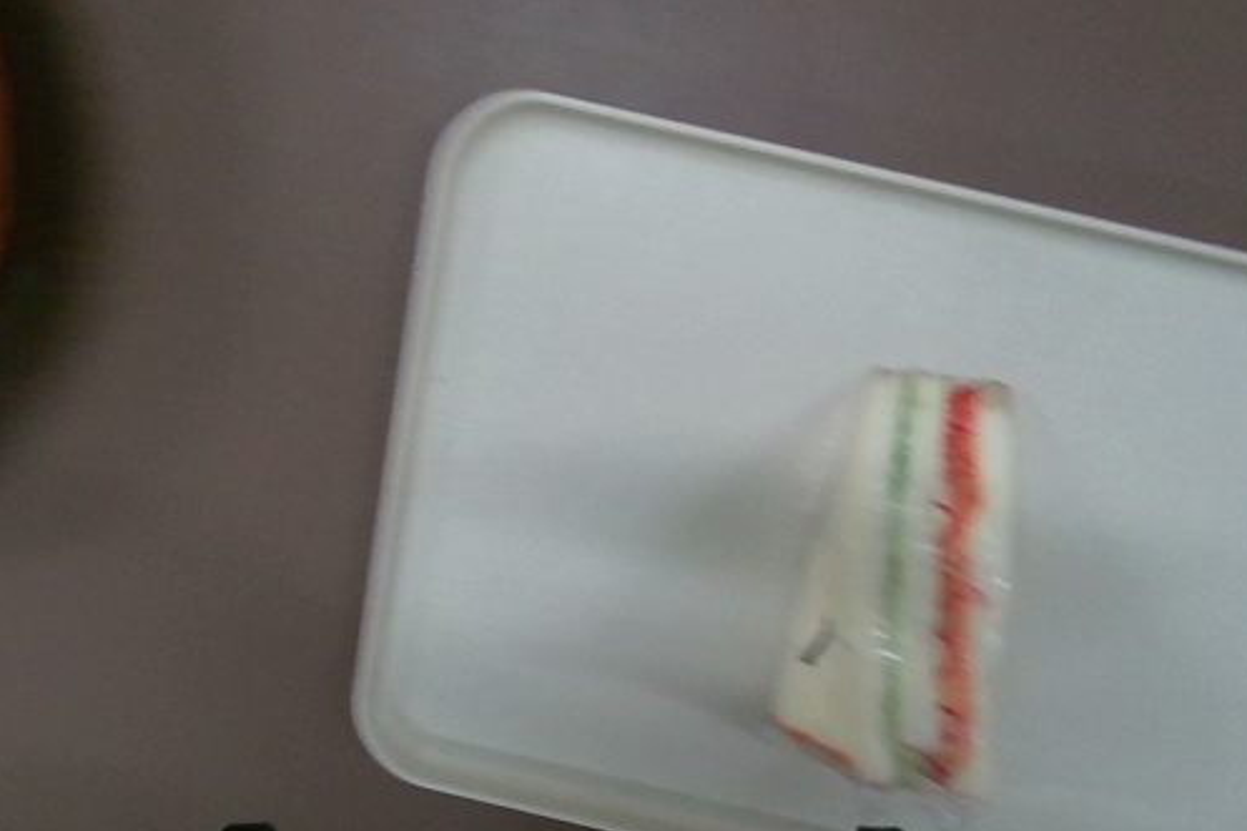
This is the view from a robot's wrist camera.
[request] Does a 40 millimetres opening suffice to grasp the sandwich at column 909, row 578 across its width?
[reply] No.
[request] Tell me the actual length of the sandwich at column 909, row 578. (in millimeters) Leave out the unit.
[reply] 157
